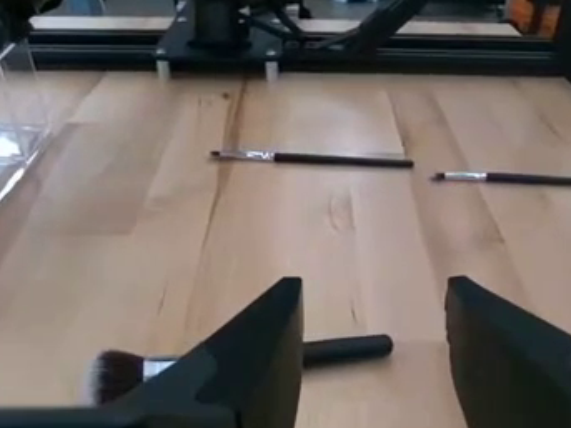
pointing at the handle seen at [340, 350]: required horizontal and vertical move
To aim the arm at the handle seen at [340, 350], jog it 0.2 inches to the left and 3.7 inches down.
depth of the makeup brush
From the look of it, the makeup brush is 9.2 inches from the camera.
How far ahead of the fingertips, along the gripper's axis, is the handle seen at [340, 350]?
In the pointing direction, the distance still to close between the jaws and the handle seen at [340, 350] is 4.8 inches.
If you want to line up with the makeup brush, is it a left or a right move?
The lateral correction needed for the makeup brush is to the left.
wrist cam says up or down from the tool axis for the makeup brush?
For the fingers to point right at the makeup brush, the wrist-cam view says move down.
